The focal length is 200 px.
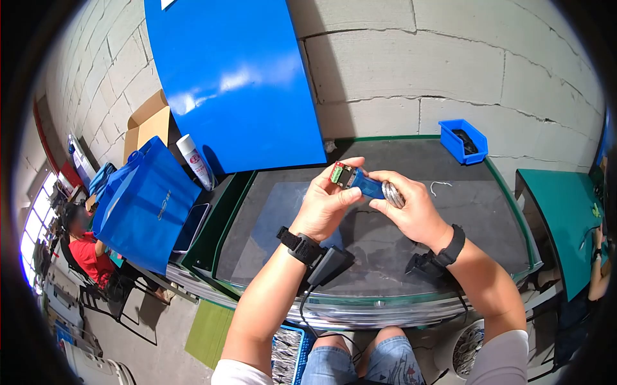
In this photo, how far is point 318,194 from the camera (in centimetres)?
27.5

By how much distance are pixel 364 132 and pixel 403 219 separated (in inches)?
16.13

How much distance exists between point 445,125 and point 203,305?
1855 millimetres

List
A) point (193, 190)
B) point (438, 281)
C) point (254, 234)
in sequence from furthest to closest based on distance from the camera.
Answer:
point (193, 190) → point (254, 234) → point (438, 281)

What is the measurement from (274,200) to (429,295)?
39.5cm

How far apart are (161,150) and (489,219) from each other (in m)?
0.858

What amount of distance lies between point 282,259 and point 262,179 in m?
0.336

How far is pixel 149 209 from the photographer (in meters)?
0.360

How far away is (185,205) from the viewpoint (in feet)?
1.645

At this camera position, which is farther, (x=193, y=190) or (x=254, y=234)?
(x=193, y=190)

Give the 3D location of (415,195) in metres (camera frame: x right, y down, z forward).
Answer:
(0.123, 0.002, 0.232)

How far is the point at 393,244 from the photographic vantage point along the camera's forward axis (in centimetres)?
32.9

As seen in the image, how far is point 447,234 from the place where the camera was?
22.0 centimetres

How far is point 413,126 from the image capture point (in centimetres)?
52.9

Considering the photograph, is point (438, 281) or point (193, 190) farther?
point (193, 190)

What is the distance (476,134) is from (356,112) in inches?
14.49

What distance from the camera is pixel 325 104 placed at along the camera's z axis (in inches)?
21.30

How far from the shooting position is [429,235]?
23.2 centimetres

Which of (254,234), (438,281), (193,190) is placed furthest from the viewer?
(193,190)

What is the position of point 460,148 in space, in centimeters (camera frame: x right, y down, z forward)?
(36.6, -11.9, 40.5)

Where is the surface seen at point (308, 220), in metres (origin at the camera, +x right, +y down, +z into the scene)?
(-0.014, 0.034, 0.266)

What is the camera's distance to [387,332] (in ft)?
1.675
